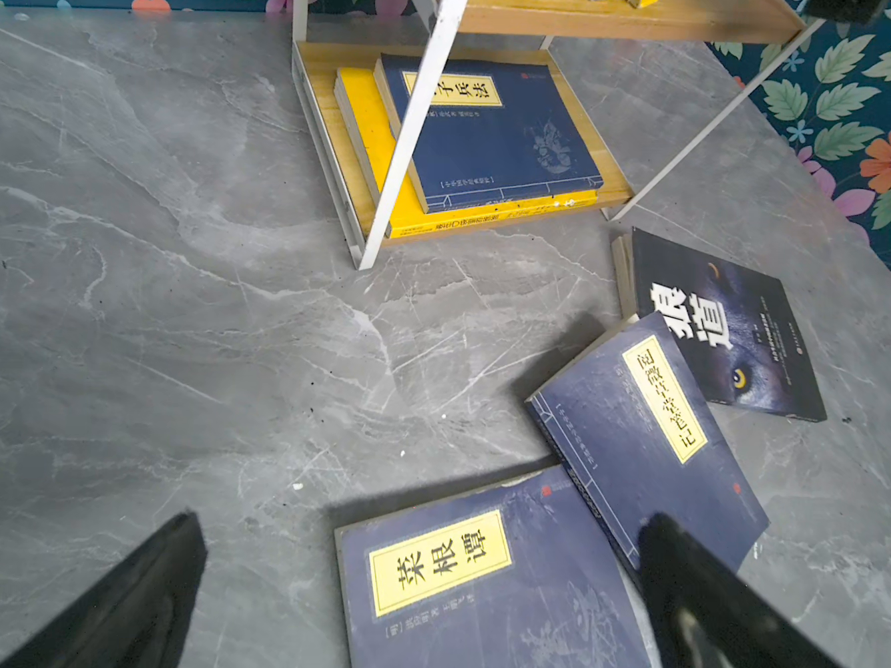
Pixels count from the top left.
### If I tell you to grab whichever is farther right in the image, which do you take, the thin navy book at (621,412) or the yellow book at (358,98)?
the thin navy book

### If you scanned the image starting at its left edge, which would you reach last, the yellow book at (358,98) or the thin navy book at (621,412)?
the thin navy book

